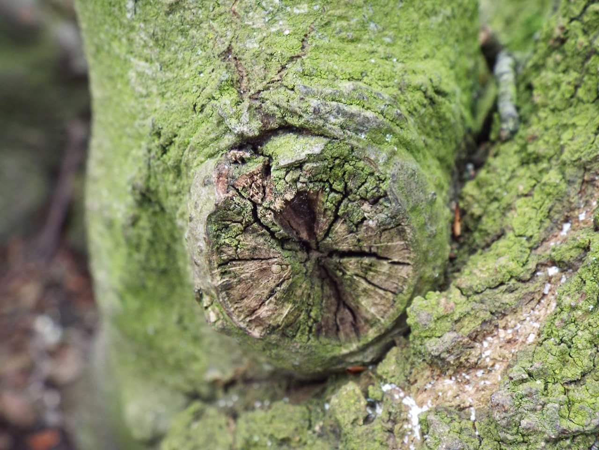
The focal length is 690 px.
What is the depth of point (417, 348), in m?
0.196
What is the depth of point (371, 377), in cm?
21.1
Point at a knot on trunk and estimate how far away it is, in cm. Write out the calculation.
Position in the image: (303, 250)
Edge pixels: (231, 149), (376, 353)
Size in the image = √((376 - 231)² + (353 - 149)²) = 250 px
Real size ≈ 7.0 cm
Distance = focal length · real size / size in the image = 690 · 7.0 / 250 = 19.3 cm
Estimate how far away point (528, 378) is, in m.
0.181
